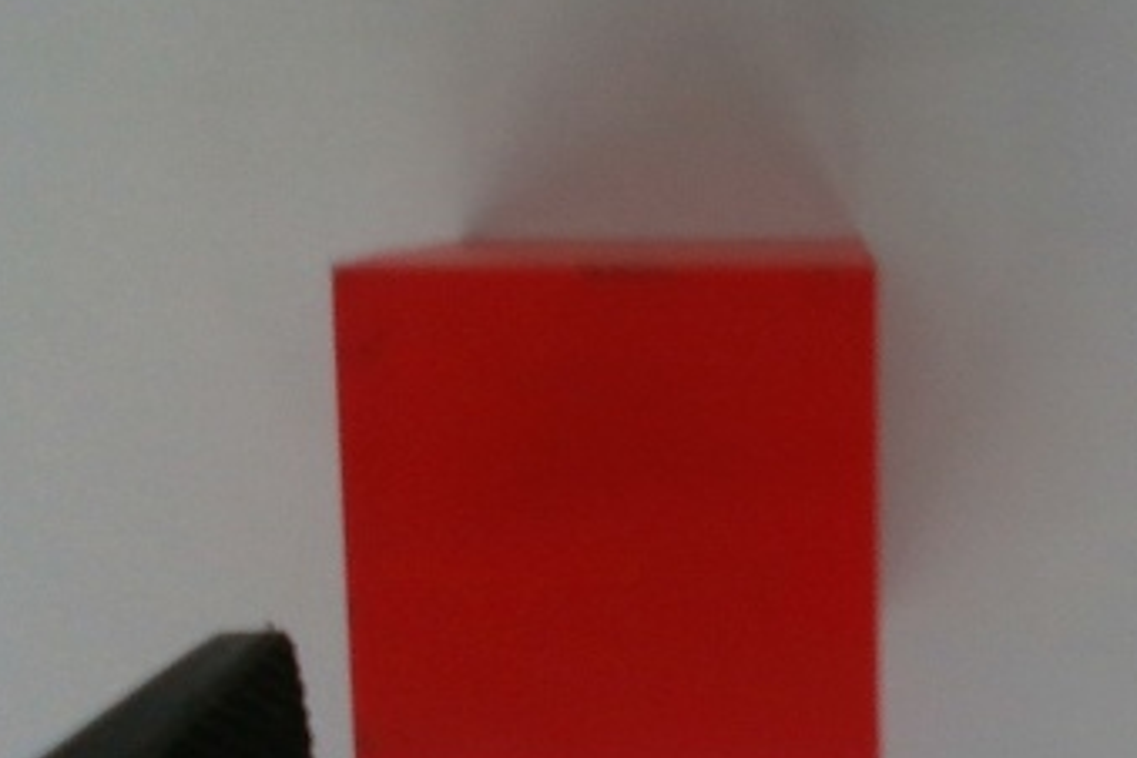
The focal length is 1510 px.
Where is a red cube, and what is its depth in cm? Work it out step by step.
Position in the image: (608, 390)
Edge pixels: (347, 516), (873, 516)
Size in pixels = 873 - 347 = 526 px
True size ≈ 4.6 cm
Distance = focal length × true size / size in pixels = 1510 × 4.6 / 526 = 13.2 cm
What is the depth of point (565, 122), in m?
0.179
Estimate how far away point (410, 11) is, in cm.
17.8
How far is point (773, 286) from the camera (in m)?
0.131
